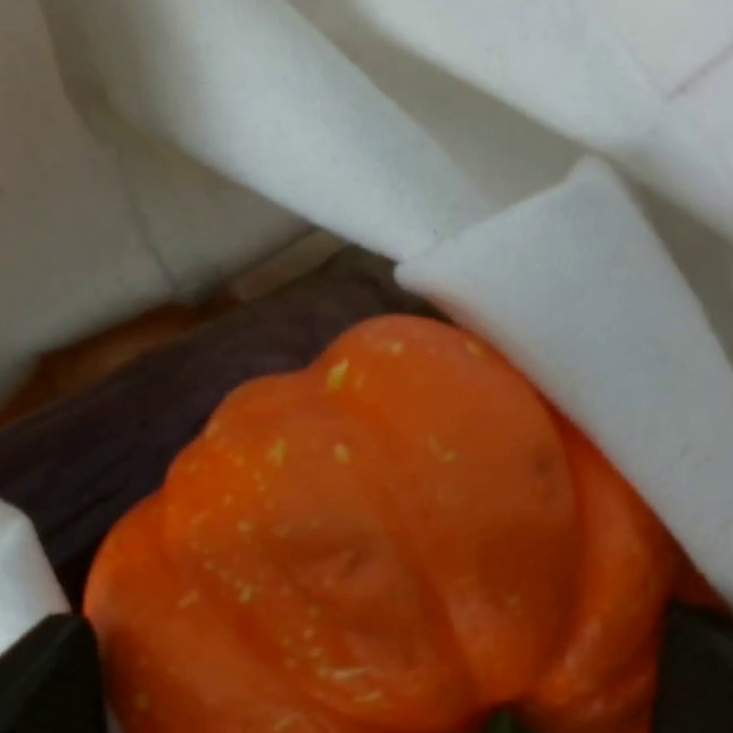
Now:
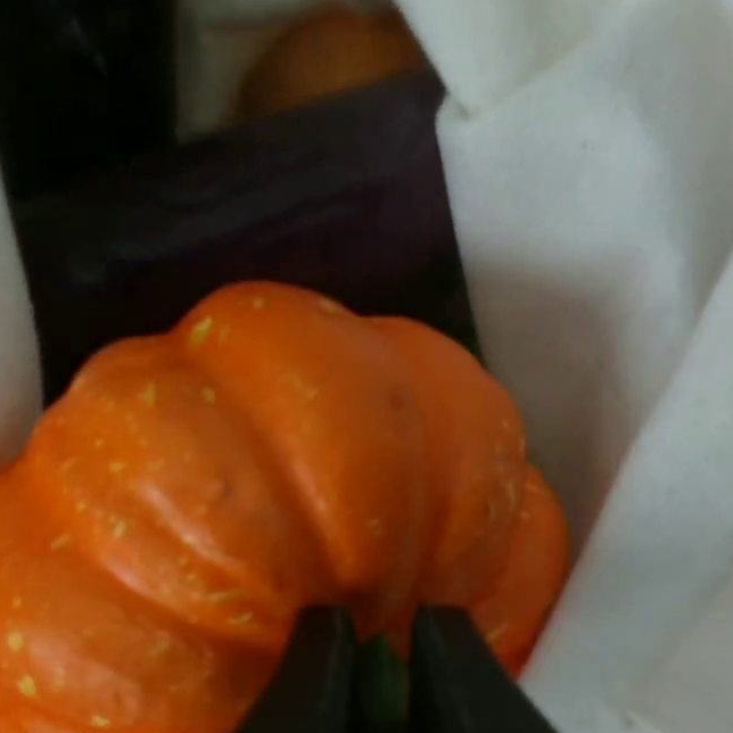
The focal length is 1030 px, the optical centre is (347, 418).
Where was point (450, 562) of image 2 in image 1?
moved
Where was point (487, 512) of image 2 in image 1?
moved
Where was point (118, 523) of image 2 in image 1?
moved
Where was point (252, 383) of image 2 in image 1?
moved
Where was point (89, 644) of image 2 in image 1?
moved
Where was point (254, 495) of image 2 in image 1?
moved
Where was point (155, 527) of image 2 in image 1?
moved
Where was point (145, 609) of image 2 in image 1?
moved
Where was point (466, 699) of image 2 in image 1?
on the gripper
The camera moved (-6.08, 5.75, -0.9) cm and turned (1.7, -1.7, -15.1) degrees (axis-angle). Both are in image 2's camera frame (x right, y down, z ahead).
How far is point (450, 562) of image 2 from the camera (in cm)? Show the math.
In image 1: it moved, so can't triangulate
Depth ≈ 12.6 cm
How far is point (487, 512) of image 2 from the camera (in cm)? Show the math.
In image 1: it moved, so can't triangulate
Depth ≈ 12.9 cm
